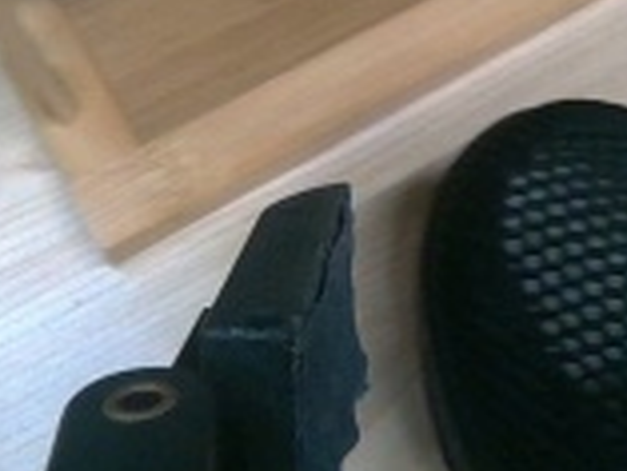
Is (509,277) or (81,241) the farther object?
(81,241)

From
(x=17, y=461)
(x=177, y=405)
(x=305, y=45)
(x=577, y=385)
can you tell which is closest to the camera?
(x=177, y=405)

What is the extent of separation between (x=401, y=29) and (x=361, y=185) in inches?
1.71

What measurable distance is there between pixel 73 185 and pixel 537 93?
121 mm

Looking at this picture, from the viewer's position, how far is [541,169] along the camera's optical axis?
16.7cm

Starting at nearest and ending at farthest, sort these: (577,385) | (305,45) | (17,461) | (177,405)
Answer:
1. (177,405)
2. (577,385)
3. (17,461)
4. (305,45)

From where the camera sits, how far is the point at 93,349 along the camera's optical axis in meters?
0.213

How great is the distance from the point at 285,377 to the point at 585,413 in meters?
0.093

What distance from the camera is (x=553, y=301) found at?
6.25 inches

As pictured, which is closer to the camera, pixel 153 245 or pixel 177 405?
pixel 177 405

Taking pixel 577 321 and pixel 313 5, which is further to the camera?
pixel 313 5

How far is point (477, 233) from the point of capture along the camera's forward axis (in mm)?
168

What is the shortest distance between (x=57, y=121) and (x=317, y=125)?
0.211ft

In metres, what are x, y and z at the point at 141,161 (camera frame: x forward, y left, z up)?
(0.220, 0.041, 0.018)

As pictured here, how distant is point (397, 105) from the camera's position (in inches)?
9.01

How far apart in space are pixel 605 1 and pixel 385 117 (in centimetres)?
7.4

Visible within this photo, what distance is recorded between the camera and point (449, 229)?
17.5cm

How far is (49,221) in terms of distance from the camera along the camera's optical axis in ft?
0.745

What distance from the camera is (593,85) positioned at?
230 millimetres

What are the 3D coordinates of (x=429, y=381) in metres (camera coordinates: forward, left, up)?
(0.184, -0.025, -0.031)

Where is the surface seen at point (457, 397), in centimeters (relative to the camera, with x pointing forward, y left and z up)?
(17.0, -2.9, -3.2)

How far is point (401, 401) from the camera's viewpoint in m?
0.202
